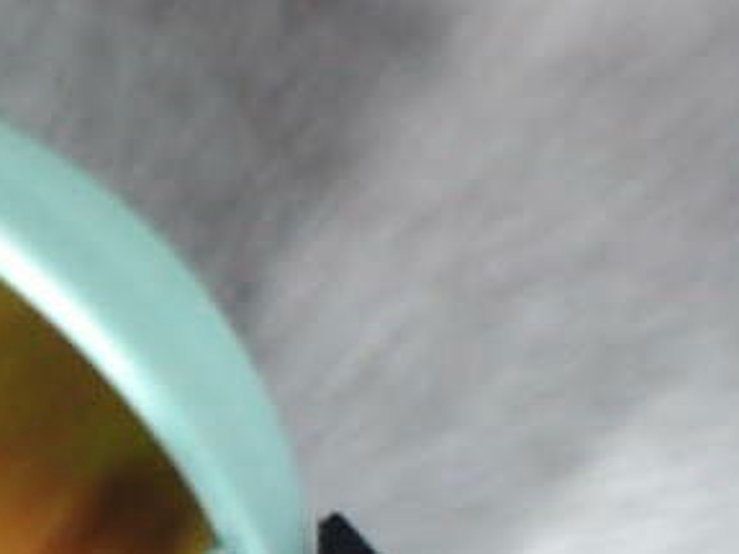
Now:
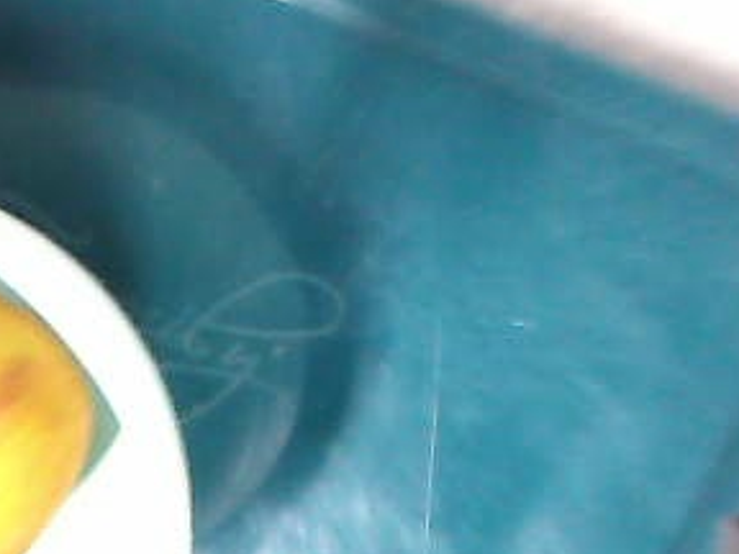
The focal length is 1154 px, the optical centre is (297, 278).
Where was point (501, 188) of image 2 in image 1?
out of view
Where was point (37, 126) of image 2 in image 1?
out of view
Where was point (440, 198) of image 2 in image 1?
out of view
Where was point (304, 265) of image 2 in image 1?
out of view
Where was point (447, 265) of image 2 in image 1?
out of view
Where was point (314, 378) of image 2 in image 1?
out of view
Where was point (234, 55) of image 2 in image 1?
out of view
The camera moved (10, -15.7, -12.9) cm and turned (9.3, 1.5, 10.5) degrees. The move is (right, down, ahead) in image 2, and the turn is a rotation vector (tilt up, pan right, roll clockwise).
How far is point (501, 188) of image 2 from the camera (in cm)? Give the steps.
Same point in image 1: out of view, so can't triangulate
Depth by eye ≈ 20.2 cm
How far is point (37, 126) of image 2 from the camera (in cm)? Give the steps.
Same point in image 1: out of view, so can't triangulate
Depth by eye ≈ 20.8 cm
